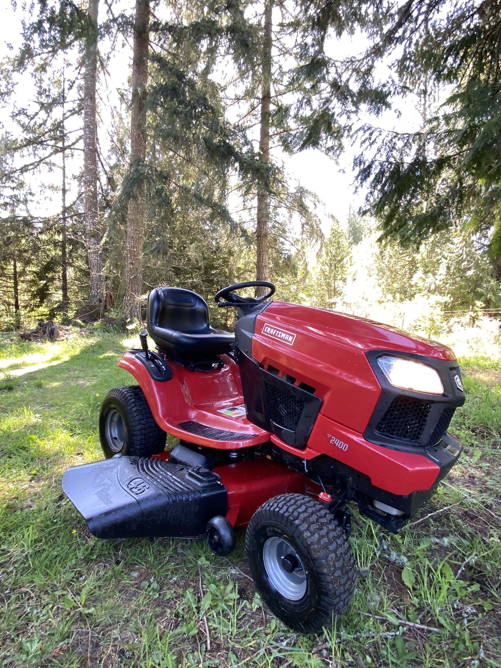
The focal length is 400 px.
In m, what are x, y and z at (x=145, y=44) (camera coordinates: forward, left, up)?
(8.44, 2.21, 6.12)

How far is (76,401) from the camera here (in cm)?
412

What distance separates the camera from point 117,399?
8.46 feet

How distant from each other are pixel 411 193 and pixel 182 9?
847 centimetres

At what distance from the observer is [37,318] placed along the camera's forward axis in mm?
14625

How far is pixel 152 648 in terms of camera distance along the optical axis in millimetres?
1374

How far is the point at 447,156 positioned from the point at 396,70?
1.06 meters

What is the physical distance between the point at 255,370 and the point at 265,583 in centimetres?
85

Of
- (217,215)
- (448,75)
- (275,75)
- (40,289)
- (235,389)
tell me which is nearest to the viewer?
(235,389)

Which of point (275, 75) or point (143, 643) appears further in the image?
point (275, 75)

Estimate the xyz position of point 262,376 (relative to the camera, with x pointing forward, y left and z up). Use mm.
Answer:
(1805, -53, -191)

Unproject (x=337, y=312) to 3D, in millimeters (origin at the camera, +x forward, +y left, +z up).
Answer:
(1821, -398, 98)

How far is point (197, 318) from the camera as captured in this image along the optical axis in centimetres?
294

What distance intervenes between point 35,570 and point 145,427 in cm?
89

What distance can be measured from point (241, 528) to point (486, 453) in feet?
5.87

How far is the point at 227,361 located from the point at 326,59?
3.18m

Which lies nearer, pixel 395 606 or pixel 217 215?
pixel 395 606

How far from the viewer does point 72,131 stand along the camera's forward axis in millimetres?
11062

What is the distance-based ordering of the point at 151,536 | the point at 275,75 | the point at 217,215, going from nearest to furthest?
1. the point at 151,536
2. the point at 275,75
3. the point at 217,215

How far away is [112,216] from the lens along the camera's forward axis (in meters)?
7.75

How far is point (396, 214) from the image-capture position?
3.58 meters

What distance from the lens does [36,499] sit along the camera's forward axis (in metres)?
2.23

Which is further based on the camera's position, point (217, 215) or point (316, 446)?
point (217, 215)
